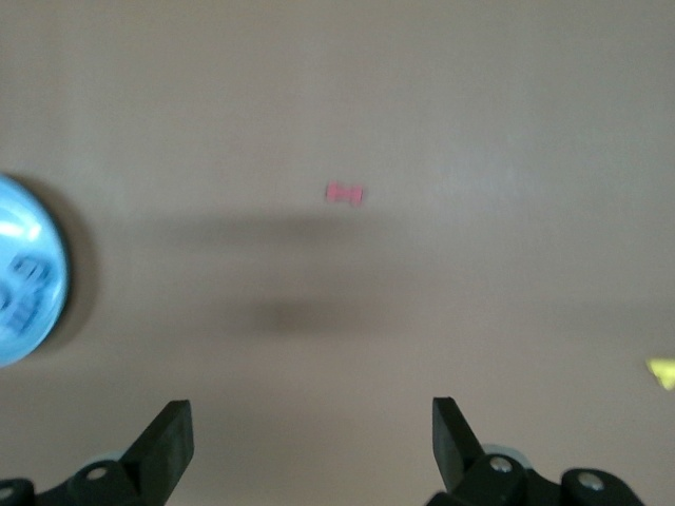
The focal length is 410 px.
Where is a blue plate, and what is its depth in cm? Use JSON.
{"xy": [34, 258], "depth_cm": 39.8}
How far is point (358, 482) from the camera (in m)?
0.40
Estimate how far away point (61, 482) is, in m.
0.43
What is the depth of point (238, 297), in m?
0.39
